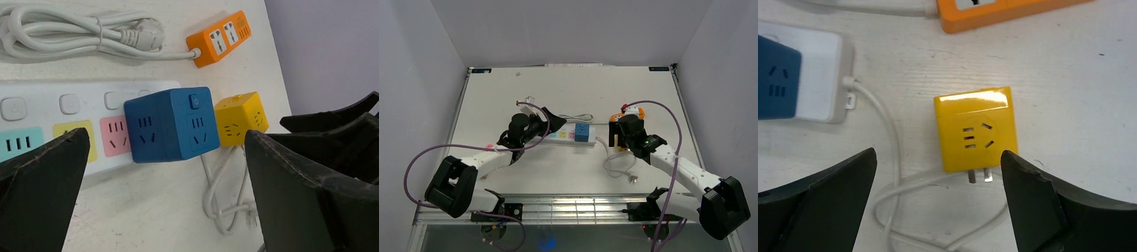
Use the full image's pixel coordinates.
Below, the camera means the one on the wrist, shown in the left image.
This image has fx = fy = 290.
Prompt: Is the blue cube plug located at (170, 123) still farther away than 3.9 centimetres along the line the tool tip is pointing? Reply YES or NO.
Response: YES

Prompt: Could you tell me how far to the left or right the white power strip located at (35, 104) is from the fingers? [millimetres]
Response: left: 96

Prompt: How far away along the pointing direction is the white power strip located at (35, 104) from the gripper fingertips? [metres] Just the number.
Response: 0.047

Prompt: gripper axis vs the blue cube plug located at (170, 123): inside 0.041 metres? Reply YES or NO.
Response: NO

